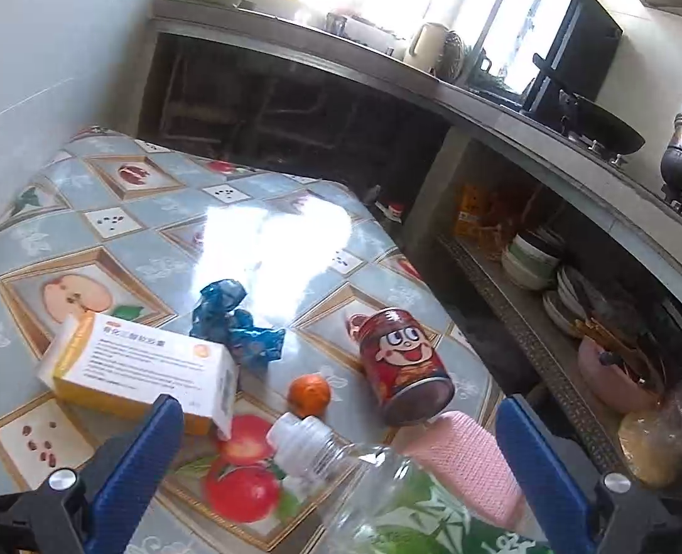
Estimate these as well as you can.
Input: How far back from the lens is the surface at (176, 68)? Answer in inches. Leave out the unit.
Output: 50.3
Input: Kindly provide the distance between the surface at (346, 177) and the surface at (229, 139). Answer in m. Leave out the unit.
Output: 0.525
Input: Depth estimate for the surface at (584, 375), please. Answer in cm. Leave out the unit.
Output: 73.1
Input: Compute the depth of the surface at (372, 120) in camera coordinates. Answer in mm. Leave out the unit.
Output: 1494
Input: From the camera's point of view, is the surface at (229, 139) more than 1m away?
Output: Yes
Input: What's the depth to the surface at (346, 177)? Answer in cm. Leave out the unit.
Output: 151.4
